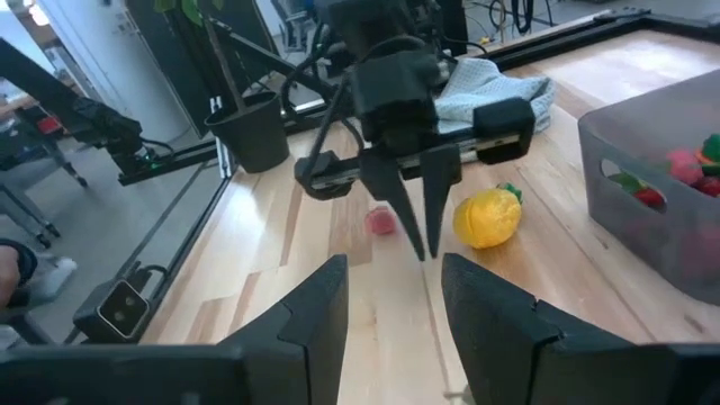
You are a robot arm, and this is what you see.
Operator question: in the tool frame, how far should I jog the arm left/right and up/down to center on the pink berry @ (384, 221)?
Right: 1.1 centimetres; down: 8.4 centimetres

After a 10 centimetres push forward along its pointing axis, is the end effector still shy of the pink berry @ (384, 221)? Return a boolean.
True

